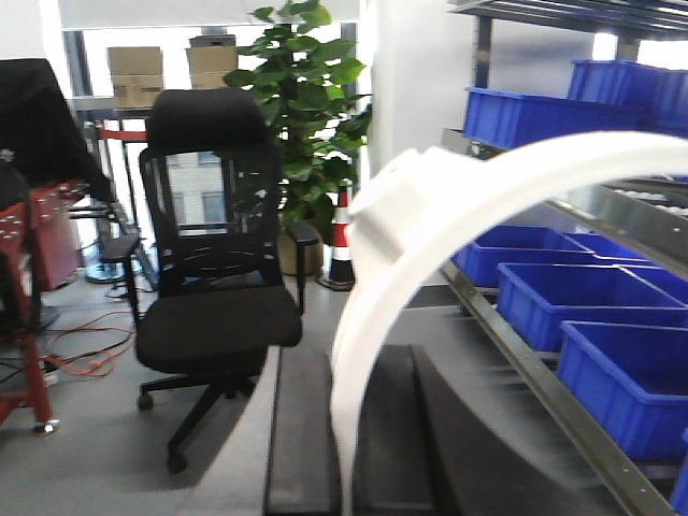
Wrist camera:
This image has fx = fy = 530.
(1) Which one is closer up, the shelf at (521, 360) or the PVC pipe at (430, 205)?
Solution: PVC pipe
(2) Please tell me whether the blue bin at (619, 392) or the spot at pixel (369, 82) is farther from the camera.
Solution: spot at pixel (369, 82)
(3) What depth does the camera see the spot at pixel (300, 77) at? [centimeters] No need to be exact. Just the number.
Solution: 263
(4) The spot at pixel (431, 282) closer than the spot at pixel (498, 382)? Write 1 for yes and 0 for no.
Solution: 0
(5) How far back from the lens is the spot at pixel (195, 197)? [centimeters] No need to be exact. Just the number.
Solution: 186
